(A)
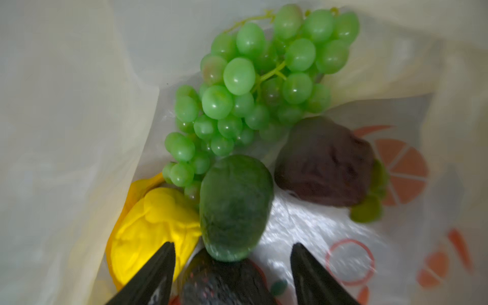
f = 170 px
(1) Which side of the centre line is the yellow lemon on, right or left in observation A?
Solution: Left
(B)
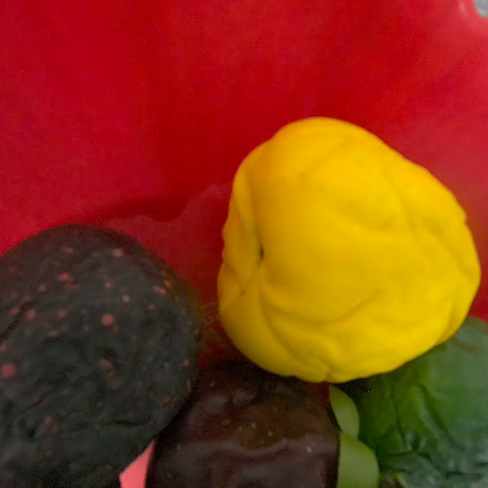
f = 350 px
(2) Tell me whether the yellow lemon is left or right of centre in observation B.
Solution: Right
